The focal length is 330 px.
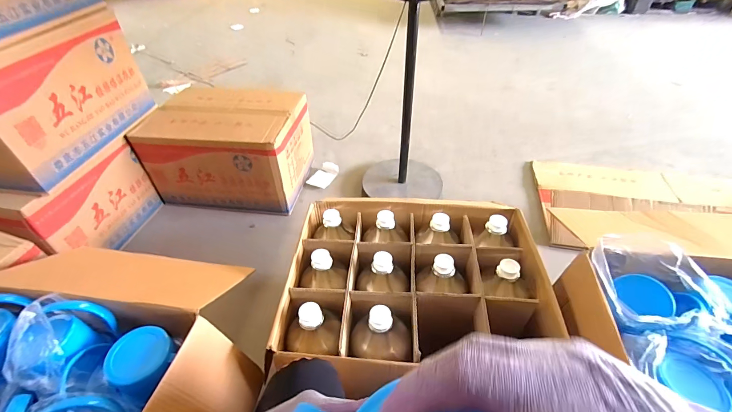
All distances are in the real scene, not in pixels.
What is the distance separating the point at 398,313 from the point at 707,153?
1897 mm

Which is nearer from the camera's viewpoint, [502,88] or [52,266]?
[52,266]

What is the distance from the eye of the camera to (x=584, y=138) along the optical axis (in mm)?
1808

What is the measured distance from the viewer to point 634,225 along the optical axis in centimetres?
84.7

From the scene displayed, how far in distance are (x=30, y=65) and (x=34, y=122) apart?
16.0 cm

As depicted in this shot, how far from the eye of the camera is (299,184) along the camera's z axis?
1.54 metres

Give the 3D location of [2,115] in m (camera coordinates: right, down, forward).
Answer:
(-0.940, -0.234, 0.863)

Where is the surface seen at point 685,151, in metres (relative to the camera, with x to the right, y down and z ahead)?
(1.646, -0.281, 1.721)

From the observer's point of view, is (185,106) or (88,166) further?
(185,106)

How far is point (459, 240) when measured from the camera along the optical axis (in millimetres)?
935

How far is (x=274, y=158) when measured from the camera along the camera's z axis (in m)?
1.25

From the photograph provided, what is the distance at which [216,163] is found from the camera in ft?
4.37

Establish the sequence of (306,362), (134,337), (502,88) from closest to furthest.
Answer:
(306,362), (134,337), (502,88)

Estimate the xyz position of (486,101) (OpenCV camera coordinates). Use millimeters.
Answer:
(831, -723, 2307)

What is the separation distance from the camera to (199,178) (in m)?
1.36

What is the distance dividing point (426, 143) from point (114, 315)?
1.48m

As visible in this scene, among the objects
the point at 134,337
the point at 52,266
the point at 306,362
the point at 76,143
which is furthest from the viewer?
the point at 76,143

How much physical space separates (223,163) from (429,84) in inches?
63.22

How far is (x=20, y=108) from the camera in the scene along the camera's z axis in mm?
906

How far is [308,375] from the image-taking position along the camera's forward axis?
480mm

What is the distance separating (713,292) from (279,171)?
1231 millimetres

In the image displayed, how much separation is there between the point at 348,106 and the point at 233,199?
1.12 m

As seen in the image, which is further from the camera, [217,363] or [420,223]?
[420,223]
